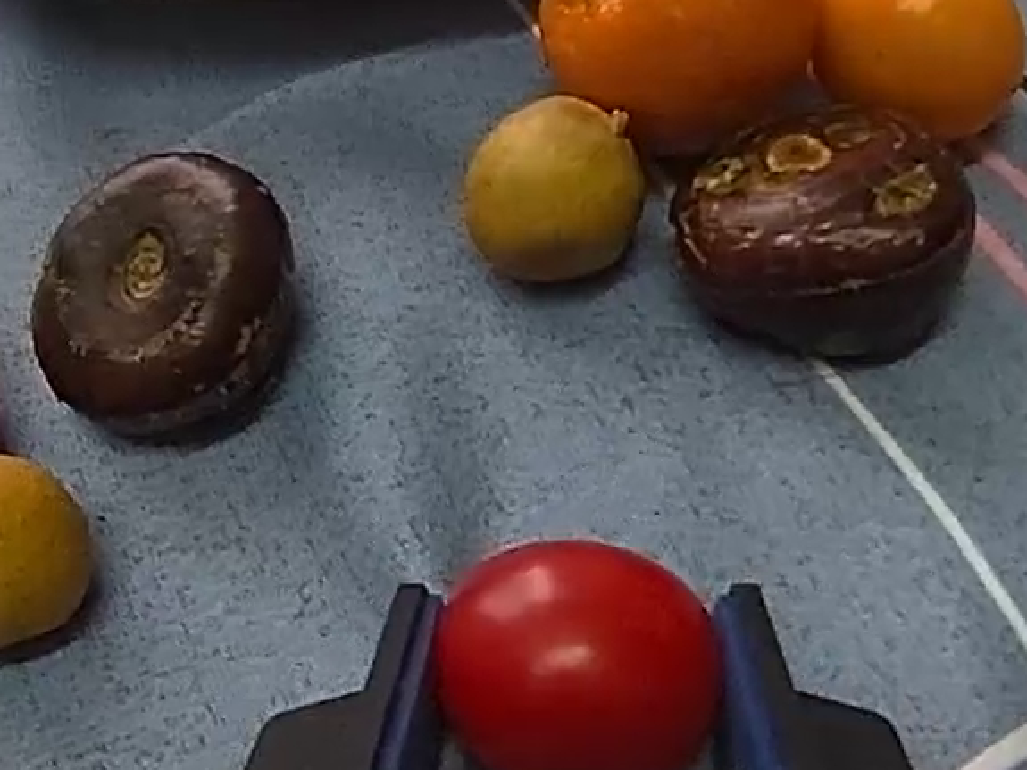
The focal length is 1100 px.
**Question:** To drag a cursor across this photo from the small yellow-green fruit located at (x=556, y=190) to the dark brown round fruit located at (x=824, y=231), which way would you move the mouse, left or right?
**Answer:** right

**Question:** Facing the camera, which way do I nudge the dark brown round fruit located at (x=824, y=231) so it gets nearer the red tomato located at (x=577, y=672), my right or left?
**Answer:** right

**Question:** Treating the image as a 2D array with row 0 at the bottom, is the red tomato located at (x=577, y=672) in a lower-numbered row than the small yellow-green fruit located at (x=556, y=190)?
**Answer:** yes

